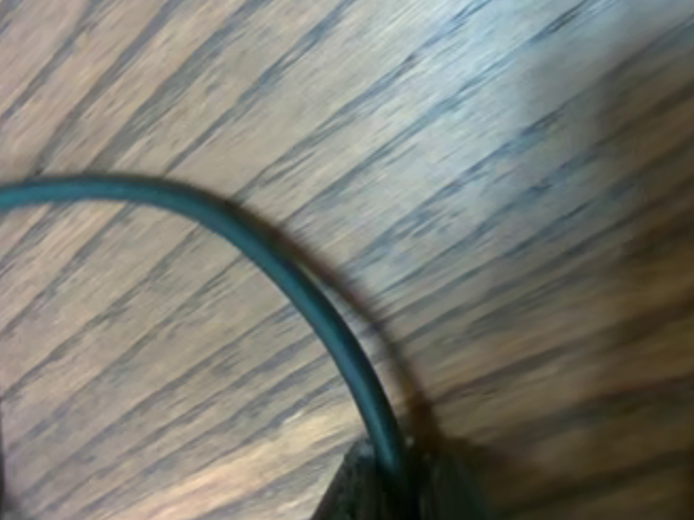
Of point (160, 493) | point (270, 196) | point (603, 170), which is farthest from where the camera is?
point (160, 493)

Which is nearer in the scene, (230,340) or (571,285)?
(571,285)

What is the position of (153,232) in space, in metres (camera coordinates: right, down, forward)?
(-0.030, -0.004, 0.111)

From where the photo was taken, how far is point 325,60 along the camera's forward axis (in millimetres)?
91

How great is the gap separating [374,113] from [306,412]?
46mm

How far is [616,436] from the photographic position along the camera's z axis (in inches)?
3.35

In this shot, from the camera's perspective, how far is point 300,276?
99mm

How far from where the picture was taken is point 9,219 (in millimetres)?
125

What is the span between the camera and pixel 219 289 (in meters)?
0.108

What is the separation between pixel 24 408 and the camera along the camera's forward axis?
0.134 meters

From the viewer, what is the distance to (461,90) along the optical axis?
0.274 ft

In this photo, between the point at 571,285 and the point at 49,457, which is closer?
the point at 571,285

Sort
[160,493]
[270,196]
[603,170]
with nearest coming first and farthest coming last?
[603,170] → [270,196] → [160,493]

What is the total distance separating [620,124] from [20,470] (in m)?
0.125

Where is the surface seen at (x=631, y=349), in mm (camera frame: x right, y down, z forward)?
(35, 11, 82)

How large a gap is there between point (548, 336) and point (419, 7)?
0.146 feet

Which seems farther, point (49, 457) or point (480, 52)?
point (49, 457)

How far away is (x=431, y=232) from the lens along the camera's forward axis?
0.295ft

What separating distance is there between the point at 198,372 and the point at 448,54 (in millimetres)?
64

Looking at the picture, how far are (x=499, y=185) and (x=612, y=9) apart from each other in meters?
0.024

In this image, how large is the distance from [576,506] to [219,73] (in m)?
0.077

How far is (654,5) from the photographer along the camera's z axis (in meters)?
0.071

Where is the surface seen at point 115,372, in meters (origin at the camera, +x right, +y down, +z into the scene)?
(-0.038, 0.019, 0.122)
